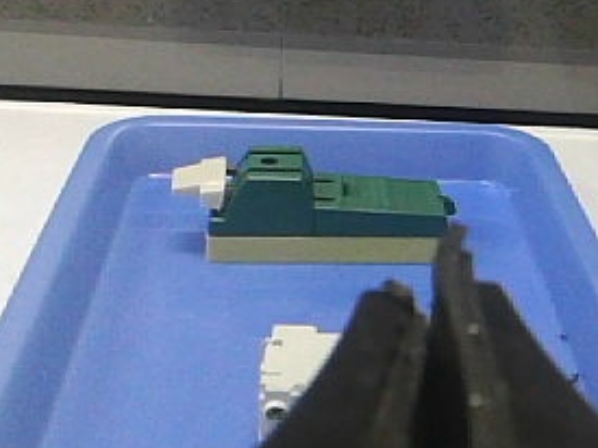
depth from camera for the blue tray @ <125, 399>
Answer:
44.8 cm
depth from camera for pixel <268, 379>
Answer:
39.7 cm
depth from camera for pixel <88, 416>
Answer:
43.9 cm
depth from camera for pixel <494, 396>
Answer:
8.8 cm
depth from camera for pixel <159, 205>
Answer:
59.2 cm
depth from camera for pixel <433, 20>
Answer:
68.4 cm
